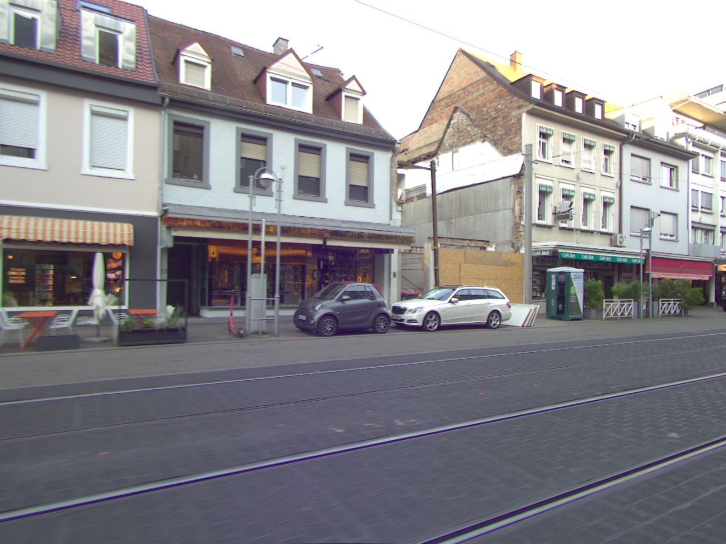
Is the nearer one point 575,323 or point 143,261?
point 143,261

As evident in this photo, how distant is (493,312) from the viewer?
16359 millimetres

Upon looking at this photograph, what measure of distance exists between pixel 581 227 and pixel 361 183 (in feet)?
46.2

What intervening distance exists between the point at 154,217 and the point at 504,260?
1660cm

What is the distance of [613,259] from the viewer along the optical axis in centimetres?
2815

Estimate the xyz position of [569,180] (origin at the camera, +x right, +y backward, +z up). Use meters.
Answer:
(11.72, -25.91, 5.01)

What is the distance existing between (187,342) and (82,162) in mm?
7149

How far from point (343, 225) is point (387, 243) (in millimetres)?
2099

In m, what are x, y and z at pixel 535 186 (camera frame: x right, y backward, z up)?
(9.27, -24.41, 4.45)

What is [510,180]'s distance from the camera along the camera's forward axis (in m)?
24.1

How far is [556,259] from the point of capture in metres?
25.4

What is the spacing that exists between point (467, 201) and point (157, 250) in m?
18.1

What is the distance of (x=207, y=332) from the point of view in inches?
472

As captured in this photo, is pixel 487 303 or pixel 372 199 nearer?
pixel 487 303

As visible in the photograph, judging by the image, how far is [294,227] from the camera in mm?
15100

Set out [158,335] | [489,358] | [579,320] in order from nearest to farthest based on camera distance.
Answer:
[489,358], [158,335], [579,320]

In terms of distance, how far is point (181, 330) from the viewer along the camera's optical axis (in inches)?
422

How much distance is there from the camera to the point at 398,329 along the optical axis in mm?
14081

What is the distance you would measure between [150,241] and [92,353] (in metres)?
6.36

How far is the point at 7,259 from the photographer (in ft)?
48.7

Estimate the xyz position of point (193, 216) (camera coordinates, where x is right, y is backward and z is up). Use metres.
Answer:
(-5.13, -13.35, 1.60)

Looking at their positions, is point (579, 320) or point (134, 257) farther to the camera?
point (579, 320)

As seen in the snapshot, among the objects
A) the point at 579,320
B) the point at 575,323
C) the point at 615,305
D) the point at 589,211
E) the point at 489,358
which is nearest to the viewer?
the point at 489,358
